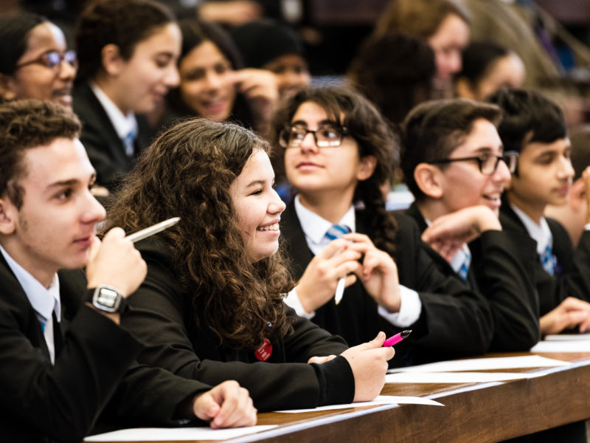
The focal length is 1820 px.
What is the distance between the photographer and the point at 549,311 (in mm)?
6383

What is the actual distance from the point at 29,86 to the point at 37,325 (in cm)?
306

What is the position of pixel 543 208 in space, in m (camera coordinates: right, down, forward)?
(0.91, -0.05, 6.63)

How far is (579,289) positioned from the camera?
253 inches

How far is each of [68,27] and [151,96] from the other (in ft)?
7.03

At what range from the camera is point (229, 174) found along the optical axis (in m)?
4.11

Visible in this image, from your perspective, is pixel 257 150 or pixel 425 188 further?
pixel 425 188

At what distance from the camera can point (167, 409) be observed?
347 cm

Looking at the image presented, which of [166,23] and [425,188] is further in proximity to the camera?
[166,23]

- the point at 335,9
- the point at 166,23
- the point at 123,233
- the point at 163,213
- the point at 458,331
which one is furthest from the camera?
the point at 335,9

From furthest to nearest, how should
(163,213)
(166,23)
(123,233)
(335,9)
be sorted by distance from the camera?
(335,9) → (166,23) → (163,213) → (123,233)

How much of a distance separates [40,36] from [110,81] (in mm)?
1071

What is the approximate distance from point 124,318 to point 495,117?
2.69m

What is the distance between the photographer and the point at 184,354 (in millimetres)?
3723

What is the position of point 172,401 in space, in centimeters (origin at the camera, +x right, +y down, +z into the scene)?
(-23, 34, 346)

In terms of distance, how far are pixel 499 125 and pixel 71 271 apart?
3.00 m

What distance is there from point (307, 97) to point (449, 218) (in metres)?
0.60

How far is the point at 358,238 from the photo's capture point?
493cm

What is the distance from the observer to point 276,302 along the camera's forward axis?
168 inches

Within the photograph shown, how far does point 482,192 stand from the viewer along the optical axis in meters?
6.04

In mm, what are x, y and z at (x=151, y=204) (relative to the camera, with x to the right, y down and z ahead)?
(-327, -38, 4152)

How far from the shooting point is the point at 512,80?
407 inches

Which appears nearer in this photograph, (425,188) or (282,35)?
(425,188)
